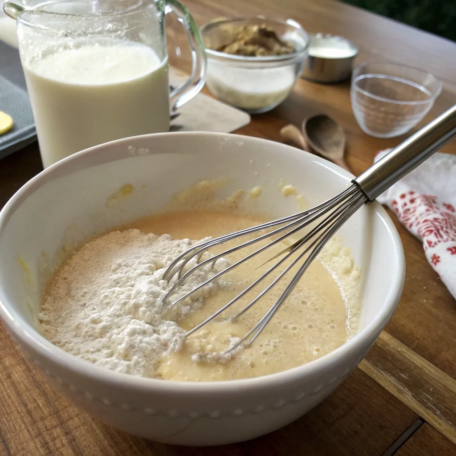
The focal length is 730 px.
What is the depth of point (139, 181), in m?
0.633
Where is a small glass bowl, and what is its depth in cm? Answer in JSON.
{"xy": [253, 71], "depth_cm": 82.1}
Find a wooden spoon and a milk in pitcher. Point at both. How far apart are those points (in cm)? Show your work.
Wooden spoon: pixel (325, 138), depth ~ 79.0 cm
Milk in pitcher: pixel (96, 95), depth ~ 66.5 cm
Offset across the image ~ 22.7 cm
Depth offset = 79.0 - 66.5 = 12.5 cm
Straight-line distance = sqrt(offset across the image**2 + depth offset**2) = sqrt(22.7**2 + 12.5**2) = 25.9 cm
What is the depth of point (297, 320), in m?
0.572
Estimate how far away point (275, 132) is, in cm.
80.8
